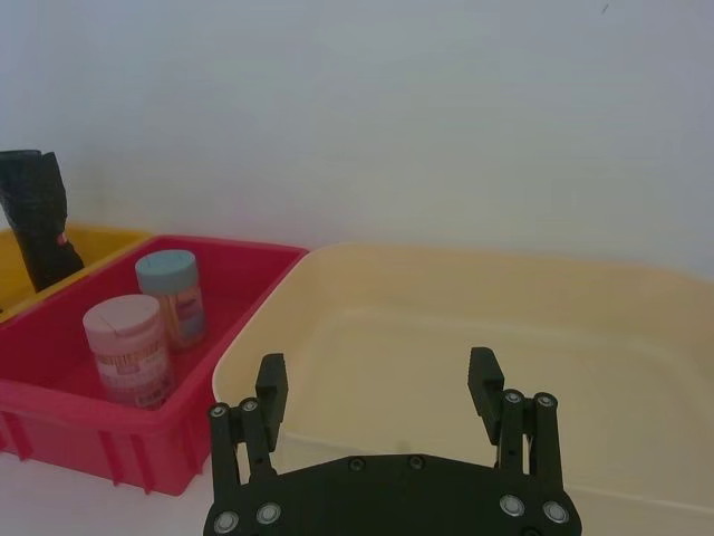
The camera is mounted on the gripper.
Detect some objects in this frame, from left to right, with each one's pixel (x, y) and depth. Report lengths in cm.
- black plastic-wrapped object: [32, 192]; 40.7 cm
- red plastic bin: [54, 409]; 24.6 cm
- yellow plastic bin: [96, 246]; 49.7 cm
- pink lidded jar: [125, 334]; 29.5 cm
- blue lidded jar: [171, 277]; 37.0 cm
- beige plastic bin: [376, 342]; 41.8 cm

